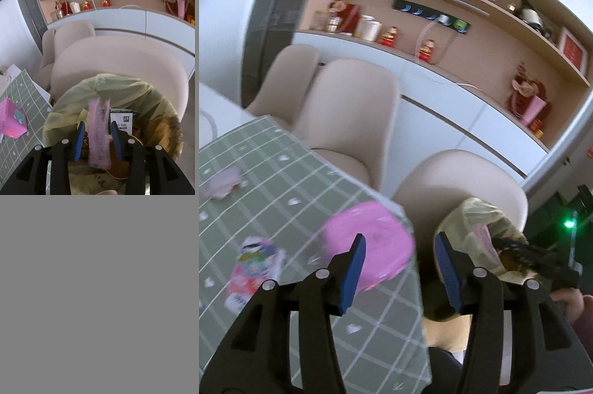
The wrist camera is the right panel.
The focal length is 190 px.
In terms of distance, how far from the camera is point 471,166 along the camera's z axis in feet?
1.222

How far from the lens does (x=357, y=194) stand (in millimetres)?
332

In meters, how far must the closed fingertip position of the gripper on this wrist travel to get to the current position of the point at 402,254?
0.062

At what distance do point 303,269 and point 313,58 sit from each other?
2.985ft

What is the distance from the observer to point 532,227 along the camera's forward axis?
1501mm

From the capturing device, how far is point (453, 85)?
0.705 metres

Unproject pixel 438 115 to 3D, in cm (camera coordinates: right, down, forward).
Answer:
(20.9, -39.8, 82.7)

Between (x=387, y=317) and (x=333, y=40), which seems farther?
(x=333, y=40)

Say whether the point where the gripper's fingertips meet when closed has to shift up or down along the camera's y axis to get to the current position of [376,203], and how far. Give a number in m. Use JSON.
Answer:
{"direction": "up", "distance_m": 0.025}

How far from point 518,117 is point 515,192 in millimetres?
756

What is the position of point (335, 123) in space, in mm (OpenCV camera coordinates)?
(-275, -334, 769)

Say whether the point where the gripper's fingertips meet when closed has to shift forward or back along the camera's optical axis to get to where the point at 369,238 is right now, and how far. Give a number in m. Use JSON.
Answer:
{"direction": "forward", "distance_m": 0.049}

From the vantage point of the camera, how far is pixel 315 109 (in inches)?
27.34

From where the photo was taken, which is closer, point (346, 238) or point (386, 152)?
point (346, 238)

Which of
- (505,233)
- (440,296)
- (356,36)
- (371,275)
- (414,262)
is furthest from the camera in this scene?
(356,36)

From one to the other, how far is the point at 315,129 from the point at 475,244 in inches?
31.36

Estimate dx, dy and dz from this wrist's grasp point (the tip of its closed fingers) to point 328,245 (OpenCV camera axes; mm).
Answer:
(-68, 15, 39)

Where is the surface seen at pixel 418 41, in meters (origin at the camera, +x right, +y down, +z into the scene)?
(0.127, -0.914, 0.811)

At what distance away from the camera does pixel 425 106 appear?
2.707 feet

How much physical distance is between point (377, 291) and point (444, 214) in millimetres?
229

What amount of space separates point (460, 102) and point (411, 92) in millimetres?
242

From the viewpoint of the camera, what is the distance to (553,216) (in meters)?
1.261

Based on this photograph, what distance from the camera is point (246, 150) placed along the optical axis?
285 mm

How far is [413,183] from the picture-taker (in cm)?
35.7

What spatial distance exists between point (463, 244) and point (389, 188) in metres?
0.967

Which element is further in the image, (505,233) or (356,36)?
(356,36)

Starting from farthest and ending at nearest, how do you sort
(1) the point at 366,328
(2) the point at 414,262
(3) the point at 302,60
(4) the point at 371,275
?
(3) the point at 302,60
(2) the point at 414,262
(1) the point at 366,328
(4) the point at 371,275
